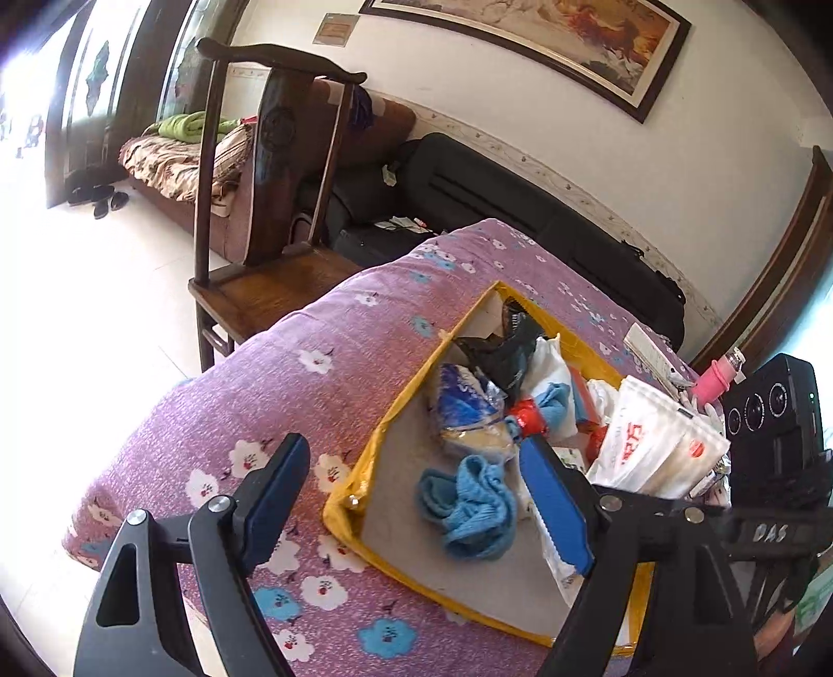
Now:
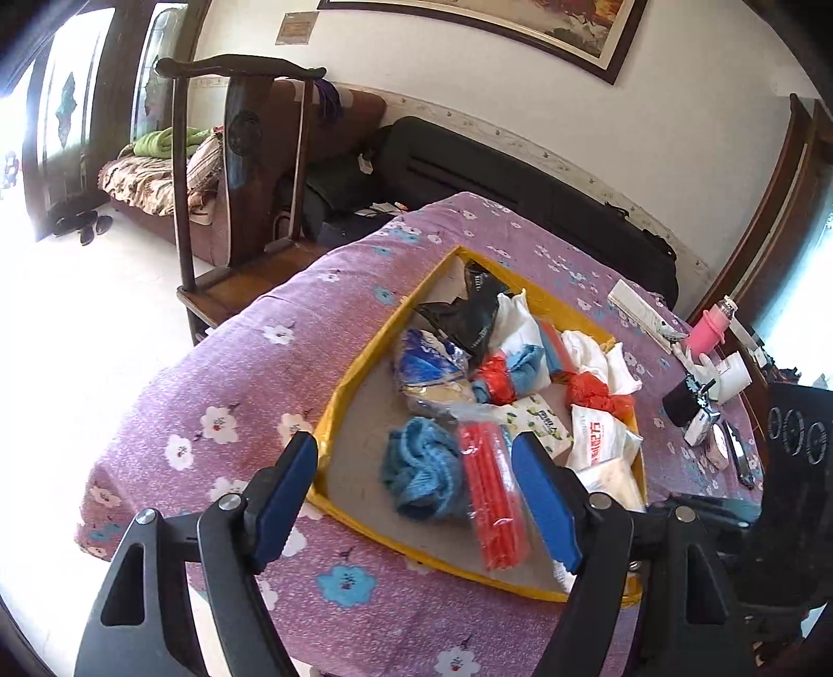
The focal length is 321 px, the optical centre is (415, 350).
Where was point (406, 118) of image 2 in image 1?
[435, 134]
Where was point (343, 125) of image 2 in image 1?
[372, 134]
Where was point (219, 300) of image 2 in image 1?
[232, 298]
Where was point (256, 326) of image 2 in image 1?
[290, 348]
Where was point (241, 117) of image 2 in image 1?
[278, 113]
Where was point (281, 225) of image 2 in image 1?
[298, 228]
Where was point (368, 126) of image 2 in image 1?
[396, 137]
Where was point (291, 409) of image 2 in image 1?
[329, 449]
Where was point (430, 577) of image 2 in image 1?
[467, 627]
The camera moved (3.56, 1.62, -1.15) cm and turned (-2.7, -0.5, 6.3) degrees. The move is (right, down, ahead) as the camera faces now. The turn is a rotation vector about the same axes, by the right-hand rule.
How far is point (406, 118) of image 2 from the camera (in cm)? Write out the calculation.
Same point in image 1: (435, 134)
Lens distortion: too large to triangulate
Depth: about 142.0 cm
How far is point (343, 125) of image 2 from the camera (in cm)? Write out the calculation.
Same point in image 1: (372, 134)
Lens distortion: too large to triangulate
Depth: about 123.1 cm
